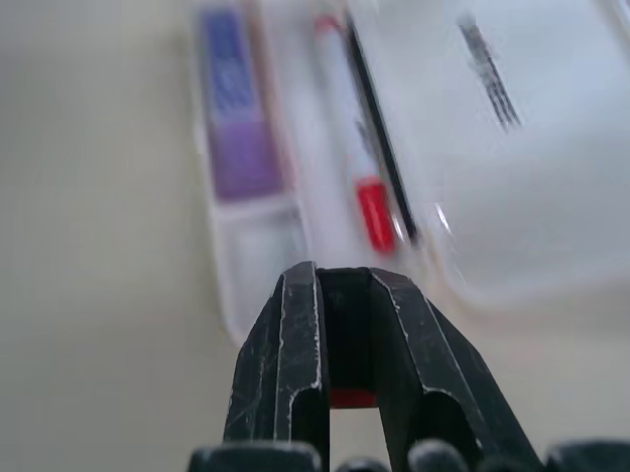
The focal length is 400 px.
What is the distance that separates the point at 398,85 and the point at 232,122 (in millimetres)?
80

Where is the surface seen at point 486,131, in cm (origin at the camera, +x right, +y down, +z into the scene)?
(6.9, -4.2, 15.9)

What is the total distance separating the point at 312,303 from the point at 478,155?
11.8 cm

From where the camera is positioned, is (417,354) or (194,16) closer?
(417,354)

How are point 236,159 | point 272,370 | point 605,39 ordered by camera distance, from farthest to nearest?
point 236,159 → point 605,39 → point 272,370

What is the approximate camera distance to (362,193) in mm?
178

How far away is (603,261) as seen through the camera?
5.21 inches

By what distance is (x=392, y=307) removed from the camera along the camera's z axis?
0.07 metres

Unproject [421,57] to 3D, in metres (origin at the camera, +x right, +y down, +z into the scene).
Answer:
(0.049, -0.081, 0.180)

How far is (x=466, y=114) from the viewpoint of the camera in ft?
0.54

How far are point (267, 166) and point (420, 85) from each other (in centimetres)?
7.8

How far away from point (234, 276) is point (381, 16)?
0.15 m

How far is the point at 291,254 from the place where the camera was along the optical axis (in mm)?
172

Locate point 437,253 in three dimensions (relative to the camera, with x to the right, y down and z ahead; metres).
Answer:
(0.051, 0.007, 0.167)

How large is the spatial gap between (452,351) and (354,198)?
0.12 meters

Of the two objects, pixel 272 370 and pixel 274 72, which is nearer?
pixel 272 370

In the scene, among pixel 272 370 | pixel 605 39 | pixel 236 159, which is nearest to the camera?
pixel 272 370

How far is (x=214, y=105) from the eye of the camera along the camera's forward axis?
0.19 m

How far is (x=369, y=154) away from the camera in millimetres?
186

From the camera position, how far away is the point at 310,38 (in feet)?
0.69

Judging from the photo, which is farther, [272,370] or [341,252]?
[341,252]

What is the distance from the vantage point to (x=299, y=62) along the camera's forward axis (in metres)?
0.20

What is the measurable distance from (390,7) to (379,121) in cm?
6.0
